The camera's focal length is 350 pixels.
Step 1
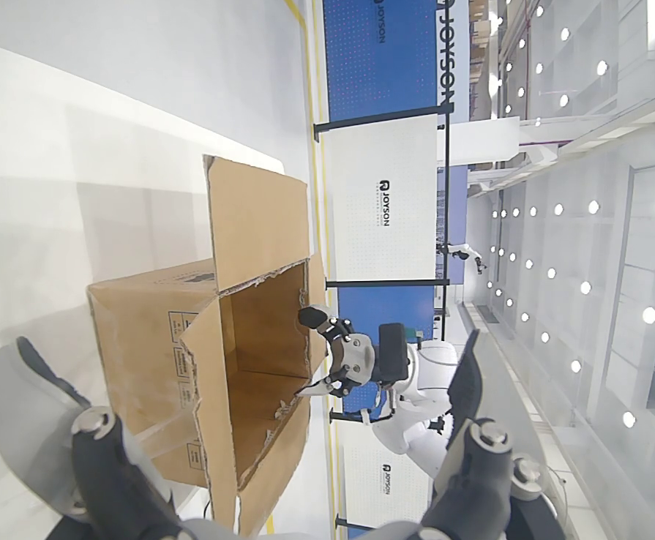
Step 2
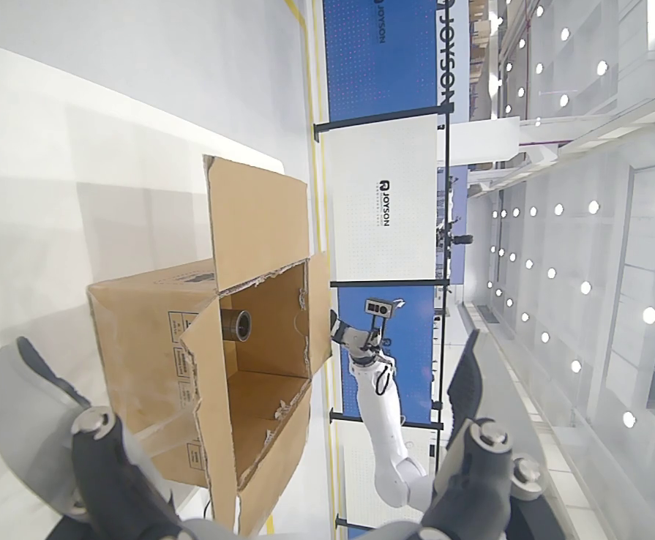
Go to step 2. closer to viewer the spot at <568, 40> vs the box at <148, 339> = box at <148, 339>
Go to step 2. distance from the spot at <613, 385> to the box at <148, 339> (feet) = 21.5
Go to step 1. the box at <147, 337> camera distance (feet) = 1.1
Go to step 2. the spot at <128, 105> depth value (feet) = 1.4
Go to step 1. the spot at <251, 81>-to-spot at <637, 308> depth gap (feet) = 8.4
